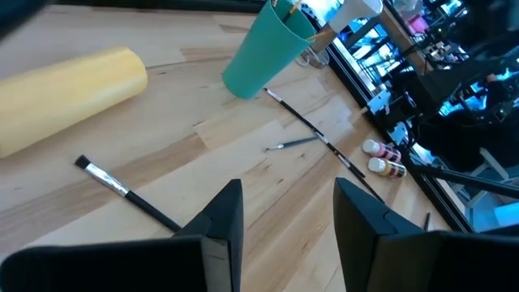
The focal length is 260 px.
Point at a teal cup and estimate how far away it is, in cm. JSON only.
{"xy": [274, 43], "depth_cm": 32.1}
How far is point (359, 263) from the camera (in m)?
0.074
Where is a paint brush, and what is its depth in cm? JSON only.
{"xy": [98, 173], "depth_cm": 23.2}
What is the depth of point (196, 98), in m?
0.347
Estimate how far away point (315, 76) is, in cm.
59.1
